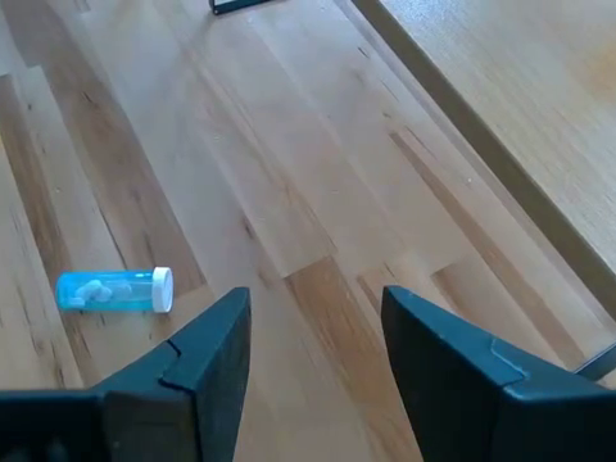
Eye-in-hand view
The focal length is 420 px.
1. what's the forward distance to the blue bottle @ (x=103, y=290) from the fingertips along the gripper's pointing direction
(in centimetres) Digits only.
11.9
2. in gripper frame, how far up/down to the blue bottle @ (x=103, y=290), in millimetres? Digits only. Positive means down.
61
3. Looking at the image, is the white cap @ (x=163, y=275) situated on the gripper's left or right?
left
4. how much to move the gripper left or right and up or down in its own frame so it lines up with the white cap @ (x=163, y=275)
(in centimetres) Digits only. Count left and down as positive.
(8.1, 5.3)
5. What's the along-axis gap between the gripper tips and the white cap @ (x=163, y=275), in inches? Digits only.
4.9
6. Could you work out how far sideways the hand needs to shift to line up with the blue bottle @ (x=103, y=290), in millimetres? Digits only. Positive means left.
116
